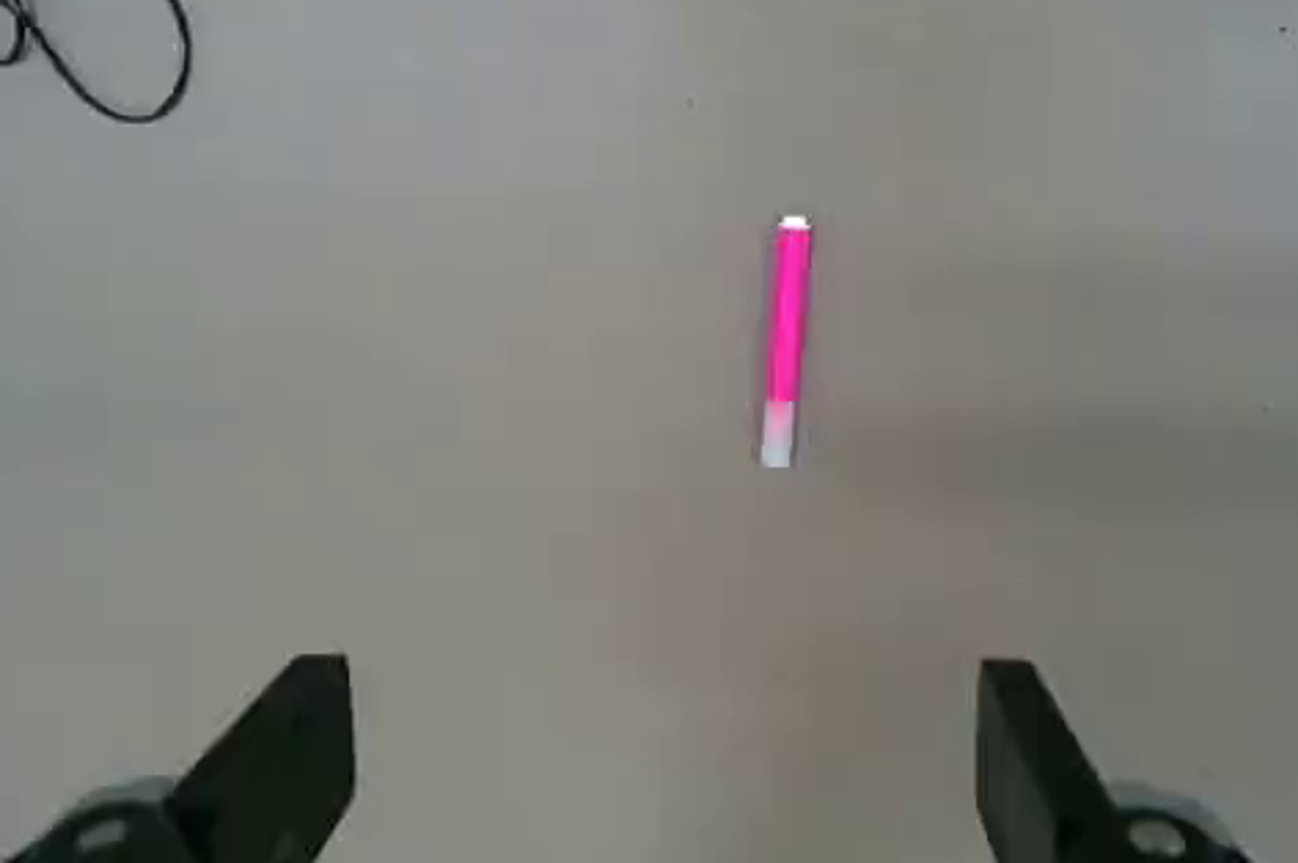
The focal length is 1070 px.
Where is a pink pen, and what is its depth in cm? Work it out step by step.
Position in the image: (787, 320)
Endpoints: (775, 465), (795, 218)
Apparent span = sqrt((795 - 775)^2 + (465 - 218)^2) = 248 px
Actual span ≈ 13.2 cm
Distance from the camera = focal length * actual span / apparent span = 1070 * 13.2 / 248 = 57.0 cm
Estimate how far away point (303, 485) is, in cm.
59.4
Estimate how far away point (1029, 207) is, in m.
0.554
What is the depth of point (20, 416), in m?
0.594
